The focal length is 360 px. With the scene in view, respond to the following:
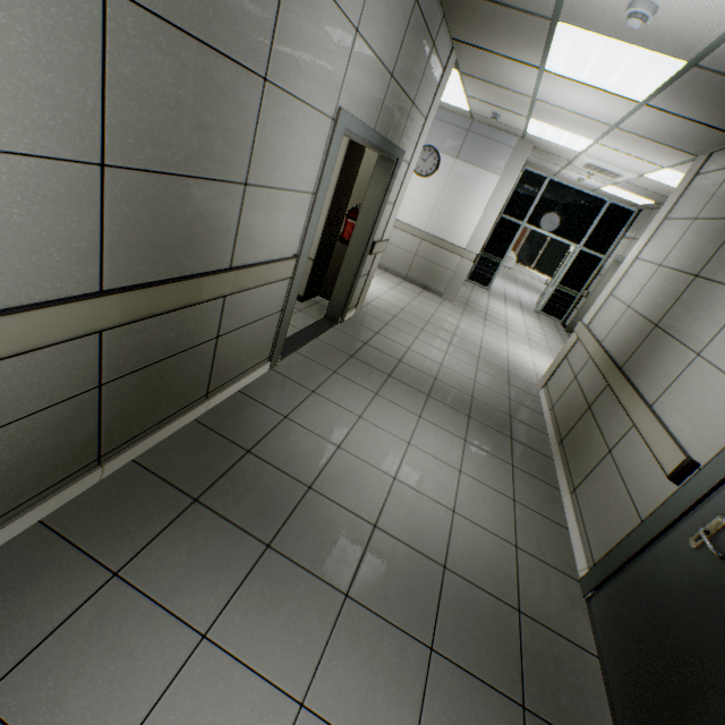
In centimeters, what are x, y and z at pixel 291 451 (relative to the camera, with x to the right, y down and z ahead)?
(-52, 66, 268)

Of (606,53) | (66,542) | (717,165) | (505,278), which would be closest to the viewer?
(66,542)

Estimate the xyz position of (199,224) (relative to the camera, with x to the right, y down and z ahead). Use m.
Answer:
(-0.81, -0.69, 1.82)

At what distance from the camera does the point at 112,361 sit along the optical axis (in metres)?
1.72

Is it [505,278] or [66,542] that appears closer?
[66,542]

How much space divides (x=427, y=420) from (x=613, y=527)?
5.50ft

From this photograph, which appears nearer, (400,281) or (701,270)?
(701,270)

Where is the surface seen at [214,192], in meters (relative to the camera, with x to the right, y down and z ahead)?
(-0.74, -0.85, 1.80)

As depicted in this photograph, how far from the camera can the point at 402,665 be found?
176 centimetres

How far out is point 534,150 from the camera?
7.26 m

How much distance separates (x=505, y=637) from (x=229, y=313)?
257 centimetres

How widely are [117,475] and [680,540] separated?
317cm

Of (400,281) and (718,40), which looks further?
(400,281)

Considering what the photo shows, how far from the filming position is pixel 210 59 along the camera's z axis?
1.45 meters

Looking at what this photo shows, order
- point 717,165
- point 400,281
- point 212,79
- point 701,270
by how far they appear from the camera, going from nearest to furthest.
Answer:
point 212,79 → point 701,270 → point 717,165 → point 400,281

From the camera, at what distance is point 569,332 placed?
32.2 ft

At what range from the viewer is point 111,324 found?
1.56m

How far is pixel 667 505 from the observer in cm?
218

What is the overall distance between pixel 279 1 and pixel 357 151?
9.78 feet

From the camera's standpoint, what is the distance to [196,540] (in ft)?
6.27

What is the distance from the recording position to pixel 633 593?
2.12 m

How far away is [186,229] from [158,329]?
53 cm

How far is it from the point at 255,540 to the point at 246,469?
0.51 m
